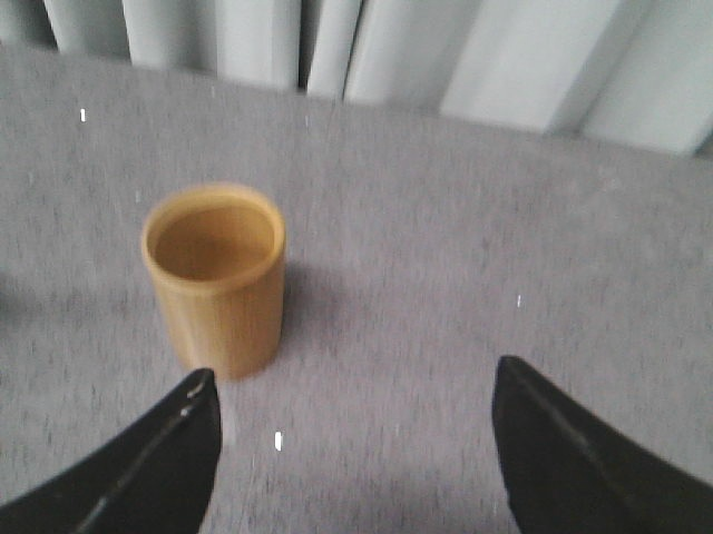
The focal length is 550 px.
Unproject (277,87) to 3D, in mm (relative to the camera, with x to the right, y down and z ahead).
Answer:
(-85, -189, 622)

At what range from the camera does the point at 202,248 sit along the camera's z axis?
0.369 metres

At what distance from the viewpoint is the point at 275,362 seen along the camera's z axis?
0.415 metres

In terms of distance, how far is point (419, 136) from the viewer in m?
0.601

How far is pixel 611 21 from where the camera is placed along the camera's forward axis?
519 millimetres

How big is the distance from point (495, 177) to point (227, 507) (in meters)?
0.401

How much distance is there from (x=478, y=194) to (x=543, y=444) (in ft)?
1.597

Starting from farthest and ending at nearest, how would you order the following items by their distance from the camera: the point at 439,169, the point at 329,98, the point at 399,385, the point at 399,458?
1. the point at 329,98
2. the point at 439,169
3. the point at 399,385
4. the point at 399,458

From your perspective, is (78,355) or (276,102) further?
(276,102)

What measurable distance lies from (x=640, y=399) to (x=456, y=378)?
5.76 inches

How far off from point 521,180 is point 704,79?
21.0 centimetres

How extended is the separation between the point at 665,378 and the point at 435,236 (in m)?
0.222

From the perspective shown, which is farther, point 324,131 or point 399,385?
point 324,131

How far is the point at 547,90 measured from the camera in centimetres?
59.3

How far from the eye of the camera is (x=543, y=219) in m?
0.544

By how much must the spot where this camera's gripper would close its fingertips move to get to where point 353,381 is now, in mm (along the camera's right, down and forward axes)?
(-2, 64, 297)

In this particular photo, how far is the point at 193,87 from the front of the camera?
60.3 centimetres

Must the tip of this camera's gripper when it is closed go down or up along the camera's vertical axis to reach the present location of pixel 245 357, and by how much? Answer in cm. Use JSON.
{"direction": "down", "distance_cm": 3.8}

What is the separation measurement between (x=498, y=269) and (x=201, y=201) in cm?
28.0

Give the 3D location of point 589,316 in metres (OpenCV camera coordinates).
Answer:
(0.205, 0.054, 0.479)

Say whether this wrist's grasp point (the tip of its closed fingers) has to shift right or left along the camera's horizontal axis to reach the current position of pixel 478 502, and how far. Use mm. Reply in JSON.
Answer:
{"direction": "right", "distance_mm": 81}

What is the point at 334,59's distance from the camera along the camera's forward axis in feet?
1.926

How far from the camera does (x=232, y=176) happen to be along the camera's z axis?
527 millimetres

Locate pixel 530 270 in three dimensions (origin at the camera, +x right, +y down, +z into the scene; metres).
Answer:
(0.162, 0.015, 0.502)

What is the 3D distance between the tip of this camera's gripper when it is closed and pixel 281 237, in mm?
216

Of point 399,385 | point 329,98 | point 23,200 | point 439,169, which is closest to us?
point 399,385
